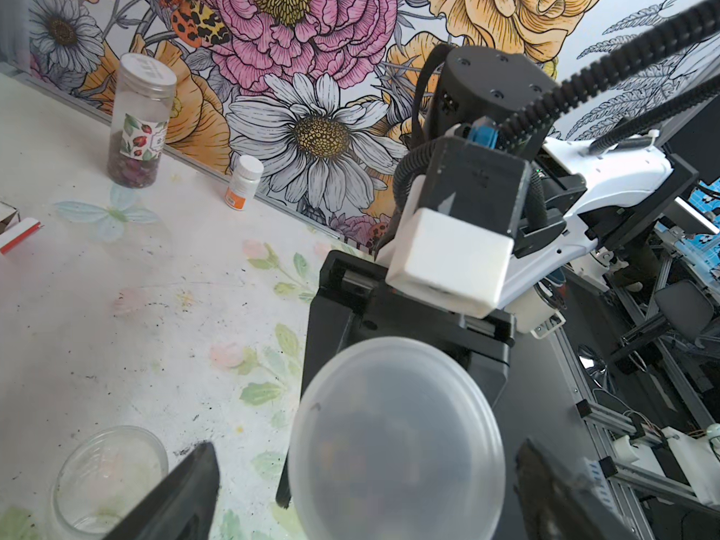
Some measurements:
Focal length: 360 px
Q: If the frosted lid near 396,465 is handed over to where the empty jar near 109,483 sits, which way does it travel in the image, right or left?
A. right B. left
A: B
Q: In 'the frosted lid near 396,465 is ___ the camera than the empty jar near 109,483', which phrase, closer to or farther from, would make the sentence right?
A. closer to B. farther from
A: A
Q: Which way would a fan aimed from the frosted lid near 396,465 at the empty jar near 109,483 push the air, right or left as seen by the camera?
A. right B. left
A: B
